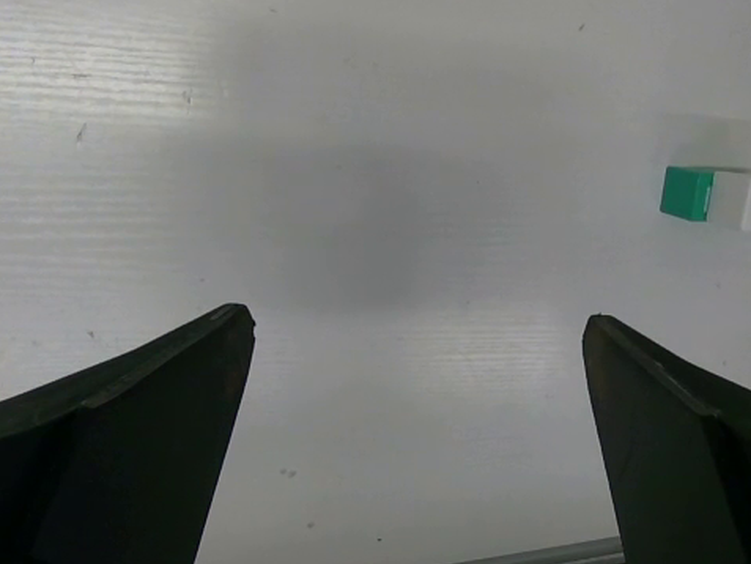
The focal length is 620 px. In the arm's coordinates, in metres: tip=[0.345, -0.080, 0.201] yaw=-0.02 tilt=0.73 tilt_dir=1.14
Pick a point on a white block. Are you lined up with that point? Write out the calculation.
White block: pixel (748, 200)
Where the gripper would land, going straight down: (309, 209)
Error right in the image ≈ 0.232 m
Error up in the image ≈ 0.003 m
Image right, in the arm's axes = (cos(yaw), sin(yaw)) = (cos(-0.02), sin(-0.02)) = (1.000, -0.020)
Image up, in the arm's axes = (-sin(yaw), cos(yaw)) = (0.020, 1.000)
Move = error right × image right + error up × image up = 0.232 × (1.000, -0.020) + 0.003 × (0.020, 1.000) = (0.232, -0.002) m
New position = tip + move = (0.345, -0.080) + (0.232, -0.002) = (0.577, -0.082) m
Distance to move = √(0.232² + (-0.002)²) = 0.232 m
Lined up (within 0.02 m)? 0.232 ≥ 0.02, so no
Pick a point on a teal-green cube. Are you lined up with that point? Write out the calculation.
Teal-green cube: pixel (685, 185)
Where the gripper would land, going straight down: (309, 209)
Error right in the image ≈ 0.222 m
Error up in the image ≈ 0.006 m
Image right, in the arm's axes = (cos(yaw), sin(yaw)) = (cos(-0.02), sin(-0.02)) = (1.000, -0.020)
Image up, in the arm's axes = (-sin(yaw), cos(yaw)) = (0.020, 1.000)
Move = error right × image right + error up × image up = 0.222 × (1.000, -0.020) + 0.006 × (0.020, 1.000) = (0.222, 0.002) m
New position = tip + move = (0.345, -0.080) + (0.222, 0.002) = (0.567, -0.078) m
Distance to move = √(0.222² + 0.002²) = 0.222 m
Lined up (within 0.02 m)? 0.222 ≥ 0.02, so no
